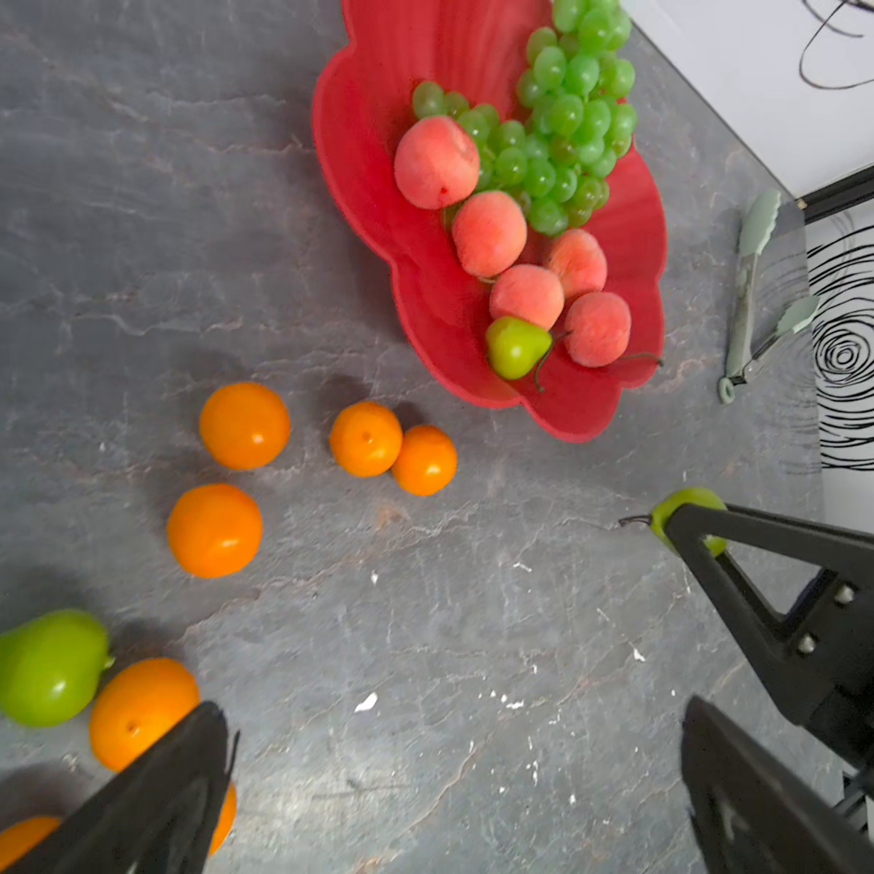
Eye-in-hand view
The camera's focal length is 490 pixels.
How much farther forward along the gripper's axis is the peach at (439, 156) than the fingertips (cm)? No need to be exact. It's 21 cm.
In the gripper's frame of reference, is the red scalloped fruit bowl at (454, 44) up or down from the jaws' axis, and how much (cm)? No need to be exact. The up/down move of the end effector in its own frame that lines it up with the red scalloped fruit bowl at (454, 44) is 15 cm up.
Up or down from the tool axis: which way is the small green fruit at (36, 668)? In the tool frame, the vertical direction toward the small green fruit at (36, 668) is down.
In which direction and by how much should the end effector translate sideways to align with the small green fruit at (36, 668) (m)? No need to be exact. Approximately 0.12 m to the left.
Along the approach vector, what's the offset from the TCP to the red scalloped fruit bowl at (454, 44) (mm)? The red scalloped fruit bowl at (454, 44) is 281 mm ahead.
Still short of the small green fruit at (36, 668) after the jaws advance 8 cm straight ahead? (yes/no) No.
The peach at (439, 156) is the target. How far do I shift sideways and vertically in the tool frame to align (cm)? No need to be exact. To line the gripper up with the peach at (439, 156) in its own frame, it should move 1 cm to the left and 10 cm up.
